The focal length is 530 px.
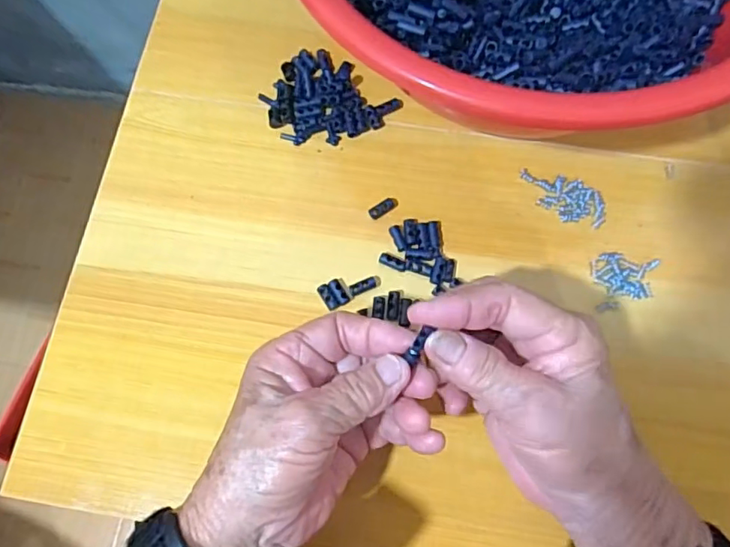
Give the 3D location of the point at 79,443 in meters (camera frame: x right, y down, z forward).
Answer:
(-0.186, 0.111, 0.350)

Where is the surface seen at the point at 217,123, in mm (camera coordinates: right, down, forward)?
(-112, -114, 412)

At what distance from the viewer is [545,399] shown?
0.777ft

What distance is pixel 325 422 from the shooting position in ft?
0.785

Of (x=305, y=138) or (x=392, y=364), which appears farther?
(x=305, y=138)

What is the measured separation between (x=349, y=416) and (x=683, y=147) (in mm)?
317

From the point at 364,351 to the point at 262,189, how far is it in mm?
171

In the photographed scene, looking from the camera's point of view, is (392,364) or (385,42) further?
(385,42)

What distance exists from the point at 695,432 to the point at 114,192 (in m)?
0.433

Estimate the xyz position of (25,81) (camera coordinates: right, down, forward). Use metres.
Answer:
(-0.646, -0.366, 1.047)

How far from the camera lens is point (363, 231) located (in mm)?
378

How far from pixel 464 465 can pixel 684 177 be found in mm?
256

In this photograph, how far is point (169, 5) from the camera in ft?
1.456

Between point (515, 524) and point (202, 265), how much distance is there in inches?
10.55

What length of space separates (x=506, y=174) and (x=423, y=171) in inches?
2.35

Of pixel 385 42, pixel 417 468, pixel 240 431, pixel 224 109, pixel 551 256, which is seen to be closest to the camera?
pixel 240 431

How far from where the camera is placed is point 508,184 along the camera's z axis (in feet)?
1.254

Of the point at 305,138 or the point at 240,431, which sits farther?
the point at 305,138

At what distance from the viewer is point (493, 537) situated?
32.1 cm

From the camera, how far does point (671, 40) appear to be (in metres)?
0.339

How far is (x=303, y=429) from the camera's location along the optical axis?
235mm

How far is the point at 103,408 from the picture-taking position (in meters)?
0.356

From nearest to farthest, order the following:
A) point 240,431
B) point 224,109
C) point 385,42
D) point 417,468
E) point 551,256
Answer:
point 240,431 < point 385,42 < point 417,468 < point 551,256 < point 224,109
